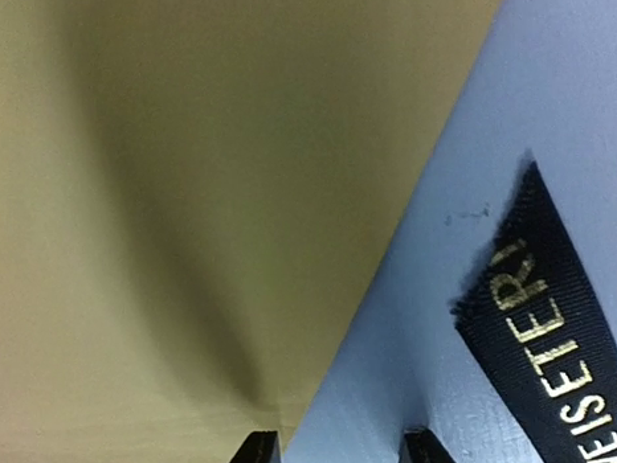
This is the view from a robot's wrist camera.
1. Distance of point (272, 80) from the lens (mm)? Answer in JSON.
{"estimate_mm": 68}
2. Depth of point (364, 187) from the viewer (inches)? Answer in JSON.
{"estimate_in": 2.8}
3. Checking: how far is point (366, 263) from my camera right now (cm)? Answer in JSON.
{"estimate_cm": 7.7}
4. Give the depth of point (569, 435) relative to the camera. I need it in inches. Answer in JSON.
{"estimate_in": 3.2}
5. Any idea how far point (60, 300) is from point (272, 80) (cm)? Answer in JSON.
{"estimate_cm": 8.1}
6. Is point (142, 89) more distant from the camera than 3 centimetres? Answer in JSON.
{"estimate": true}
